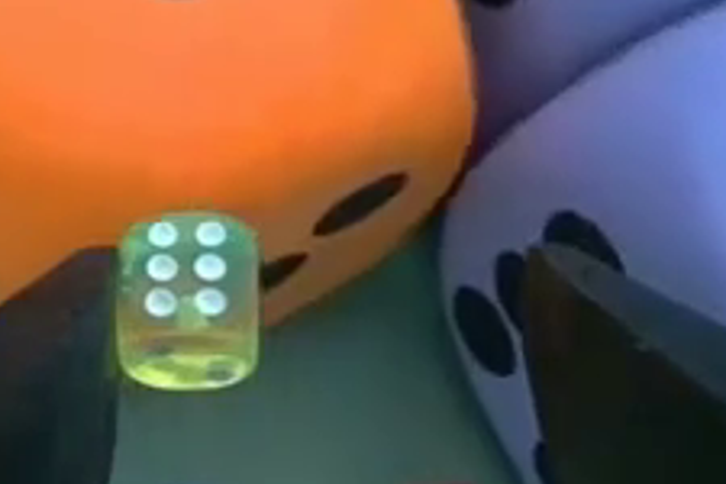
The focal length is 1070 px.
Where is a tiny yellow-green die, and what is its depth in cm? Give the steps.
Pixel: (188, 304)
Endpoints: (187, 211), (187, 388)
Span in pixels = 388 - 211 = 177 px
Actual span ≈ 1.9 cm
Distance = focal length * actual span / span in pixels = 1070 * 1.9 / 177 = 11.5 cm
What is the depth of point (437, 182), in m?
0.171
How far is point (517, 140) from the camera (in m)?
0.166
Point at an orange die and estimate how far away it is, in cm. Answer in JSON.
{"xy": [146, 11], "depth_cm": 14.7}
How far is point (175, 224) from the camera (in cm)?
11.5
